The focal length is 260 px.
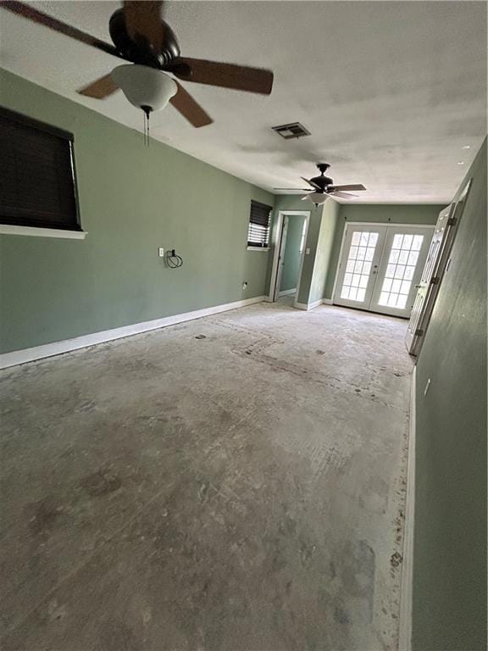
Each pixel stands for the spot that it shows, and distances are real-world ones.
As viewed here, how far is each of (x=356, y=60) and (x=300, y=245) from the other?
19.6 ft

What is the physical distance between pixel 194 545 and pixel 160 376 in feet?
5.30

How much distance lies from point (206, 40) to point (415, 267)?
5.73 m

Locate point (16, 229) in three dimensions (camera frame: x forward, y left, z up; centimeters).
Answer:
(234, 201, 85)

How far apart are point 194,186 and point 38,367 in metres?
3.12

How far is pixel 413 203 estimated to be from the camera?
5.48m

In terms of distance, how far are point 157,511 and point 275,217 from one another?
5.91 meters

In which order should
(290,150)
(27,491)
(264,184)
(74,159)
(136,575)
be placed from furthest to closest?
1. (264,184)
2. (290,150)
3. (74,159)
4. (27,491)
5. (136,575)

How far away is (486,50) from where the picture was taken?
143 centimetres

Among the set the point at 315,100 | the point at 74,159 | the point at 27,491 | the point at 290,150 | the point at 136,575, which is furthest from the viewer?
the point at 290,150

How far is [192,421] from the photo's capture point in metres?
2.03

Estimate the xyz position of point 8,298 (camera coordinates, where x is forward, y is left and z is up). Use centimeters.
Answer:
(243, 216, 24)

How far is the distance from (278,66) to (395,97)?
906mm

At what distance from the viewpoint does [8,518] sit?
125 centimetres

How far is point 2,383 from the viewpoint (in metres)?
2.28

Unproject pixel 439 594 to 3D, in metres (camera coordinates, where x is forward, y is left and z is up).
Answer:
(0.83, -0.61, -0.85)

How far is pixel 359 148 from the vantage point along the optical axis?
9.53 feet

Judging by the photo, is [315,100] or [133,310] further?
[133,310]

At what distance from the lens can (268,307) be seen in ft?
19.7

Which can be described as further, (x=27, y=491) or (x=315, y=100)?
(x=315, y=100)

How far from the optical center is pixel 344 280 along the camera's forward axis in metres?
6.60

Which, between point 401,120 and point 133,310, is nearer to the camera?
point 401,120

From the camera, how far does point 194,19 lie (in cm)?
144
